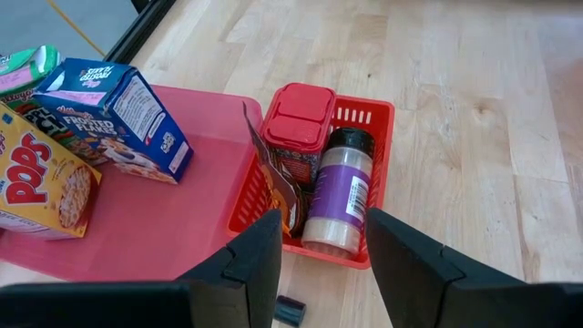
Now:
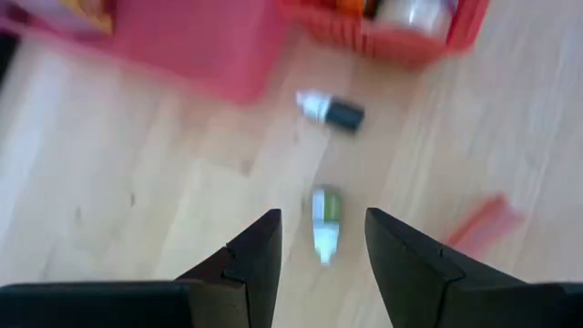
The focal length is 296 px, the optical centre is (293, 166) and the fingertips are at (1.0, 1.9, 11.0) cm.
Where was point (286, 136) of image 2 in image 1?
out of view
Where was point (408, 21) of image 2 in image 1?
[326, 240]
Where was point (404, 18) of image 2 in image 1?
[323, 238]
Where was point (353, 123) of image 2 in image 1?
[297, 322]
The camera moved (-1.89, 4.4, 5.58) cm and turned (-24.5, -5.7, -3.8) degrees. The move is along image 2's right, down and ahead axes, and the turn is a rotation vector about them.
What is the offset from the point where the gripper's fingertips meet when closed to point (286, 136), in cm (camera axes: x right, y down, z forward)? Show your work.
Same point in image 1: out of view, so can't triangulate
Depth ≈ 22.2 cm
Right of the camera = (x - centre x) · depth / focal length = (286 - 293) · 22.2 / 296 = -0.5 cm
Down from the camera = (y - centre y) · depth / focal length = (136 - 166) · 22.2 / 296 = -2.2 cm
From the fingertips = (right, down, depth) - fingertips = (-0.5, -2.2, 22.2) - (1.0, 1.9, 11.0) = (-1.5, -4.1, 11.2) cm
Is that point where the fingertips would close? no
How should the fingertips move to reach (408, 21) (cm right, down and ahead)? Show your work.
Same point in image 1: (326, 240)
Lens distortion: small
Corrected for the turn = (326, 240) rotated by (24.5, 5.7, 3.8) degrees = (355, 115)
Disparity in y = 115 - 21 = 94 px
Pixels from centre = 115 - 166 = -51 px
Depth = (focal length · move down - pixels from centre · move ahead) / disparity = (296 · 4.4 - (-51) · 5.58) / 94 = (1302.4 - (-284.58)) / 94 = 1586.98 / 94 = 16.9 cm
Right of the camera = (x - centre x) · depth / focal length = (408 - 293) · 16.9 / 296 = 6.6 cm
Down from the camera = (y - centre y) · depth / focal length = (21 - 166) · 16.9 / 296 = -8.3 cm
From the fingertips = (right, down, depth) - fingertips = (6.6, -8.3, 16.9) - (1.0, 1.9, 11.0) = (5.6, -10.2, 5.9) cm
Is that point where the fingertips would close? no
